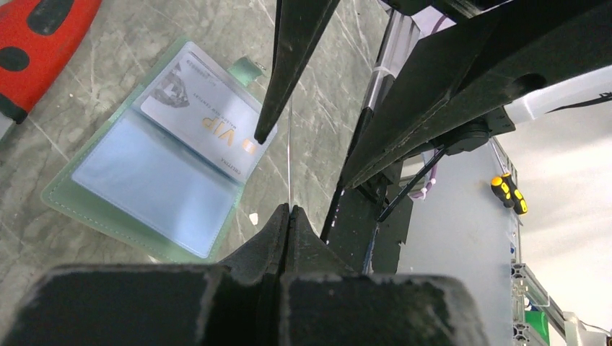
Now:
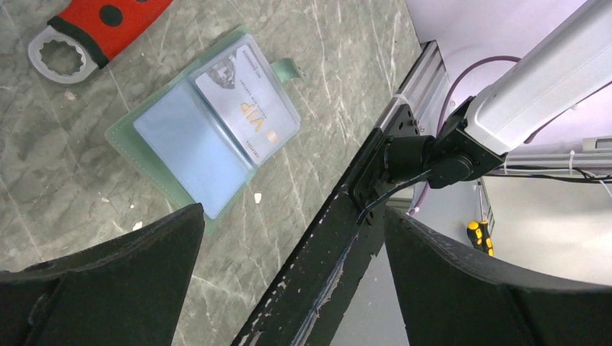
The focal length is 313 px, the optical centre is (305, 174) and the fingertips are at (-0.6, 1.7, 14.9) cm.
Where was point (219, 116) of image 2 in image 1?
[180, 140]
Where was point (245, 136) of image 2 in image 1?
[218, 154]
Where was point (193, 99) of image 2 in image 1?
[143, 129]
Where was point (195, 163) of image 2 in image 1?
[166, 202]
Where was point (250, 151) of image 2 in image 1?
[229, 169]
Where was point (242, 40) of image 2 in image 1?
[183, 50]
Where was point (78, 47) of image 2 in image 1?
out of view
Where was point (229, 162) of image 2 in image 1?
[206, 189]
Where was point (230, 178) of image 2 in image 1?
[213, 206]
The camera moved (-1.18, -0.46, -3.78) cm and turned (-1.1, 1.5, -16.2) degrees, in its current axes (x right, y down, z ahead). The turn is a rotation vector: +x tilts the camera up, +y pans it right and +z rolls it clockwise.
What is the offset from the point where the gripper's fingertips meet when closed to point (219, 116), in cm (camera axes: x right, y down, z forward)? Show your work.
Match in image 1: (180, 140)
Lens distortion: small
Without the rotation = (180, 140) rotated by (1.1, -1.5, 16.2) degrees = (186, 98)
Parallax in x = 186 - 219 = -33 px
Pixels from centre = 186 - 305 = -119 px
Depth = (focal length * move right - pixels from centre * move ahead) / parallax = (313 * (-1.18) - (-119) * (-3.78)) / (-33) = (-369.34 - 449.82) / (-33) = -819.16 / (-33) = 24.8 cm
Right of the camera = (x - centre x) * depth / focal length = (219 - 305) * 24.8 / 313 = -6.8 cm
Down from the camera = (y - centre y) * depth / focal length = (116 - 174) * 24.8 / 313 = -4.6 cm
From the fingertips = (right, down, depth) - fingertips = (-6.8, -4.6, 24.8) - (-0.6, 1.7, 14.9) = (-6.2, -6.3, 9.9) cm
Is that point where the fingertips would close? no
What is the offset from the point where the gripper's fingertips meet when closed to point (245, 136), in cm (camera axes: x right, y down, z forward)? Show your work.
Match in image 1: (218, 154)
Lens distortion: small
Without the rotation = (218, 154) rotated by (1.1, -1.5, 16.2) degrees = (219, 123)
Parallax in x = 219 - 245 = -26 px
Pixels from centre = 219 - 305 = -86 px
Depth = (focal length * move right - pixels from centre * move ahead) / parallax = (313 * (-1.18) - (-86) * (-3.78)) / (-26) = (-369.34 - 325.08) / (-26) = -694.42 / (-26) = 26.7 cm
Right of the camera = (x - centre x) * depth / focal length = (245 - 305) * 26.7 / 313 = -5.1 cm
Down from the camera = (y - centre y) * depth / focal length = (136 - 174) * 26.7 / 313 = -3.2 cm
From the fingertips = (right, down, depth) - fingertips = (-5.1, -3.2, 26.7) - (-0.6, 1.7, 14.9) = (-4.5, -4.9, 11.8) cm
Is that point where the fingertips would close? no
